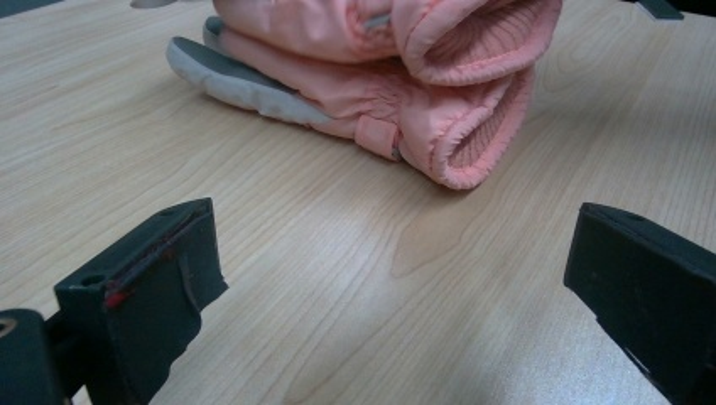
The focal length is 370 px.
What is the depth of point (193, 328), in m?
0.079
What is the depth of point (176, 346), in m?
0.072
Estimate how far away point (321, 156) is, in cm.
19.9
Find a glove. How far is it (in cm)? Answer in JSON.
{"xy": [463, 41], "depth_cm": 14.7}
